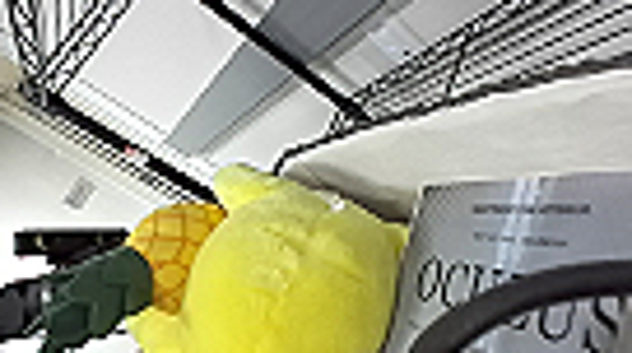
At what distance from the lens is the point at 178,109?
1.29 m

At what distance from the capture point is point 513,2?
61.0 centimetres

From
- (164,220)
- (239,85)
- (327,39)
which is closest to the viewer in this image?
(164,220)

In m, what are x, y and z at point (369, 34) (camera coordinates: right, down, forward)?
(0.101, -0.269, 0.786)

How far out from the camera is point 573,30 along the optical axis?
1.882ft

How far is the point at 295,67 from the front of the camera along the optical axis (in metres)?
0.84

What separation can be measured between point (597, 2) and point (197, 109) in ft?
3.28

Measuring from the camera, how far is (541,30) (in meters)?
0.61

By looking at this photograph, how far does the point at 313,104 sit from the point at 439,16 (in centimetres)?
36.5

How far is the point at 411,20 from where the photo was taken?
72.2 cm

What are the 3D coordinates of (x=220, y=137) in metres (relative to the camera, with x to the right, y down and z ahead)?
(-0.313, -0.129, 1.330)

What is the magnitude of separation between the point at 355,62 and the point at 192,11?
0.37m

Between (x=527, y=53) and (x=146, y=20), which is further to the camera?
(x=146, y=20)

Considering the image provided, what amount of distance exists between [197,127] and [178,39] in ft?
1.28

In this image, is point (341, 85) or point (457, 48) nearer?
point (457, 48)

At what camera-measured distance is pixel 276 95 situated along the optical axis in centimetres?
100.8

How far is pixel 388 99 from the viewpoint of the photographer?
0.89 meters

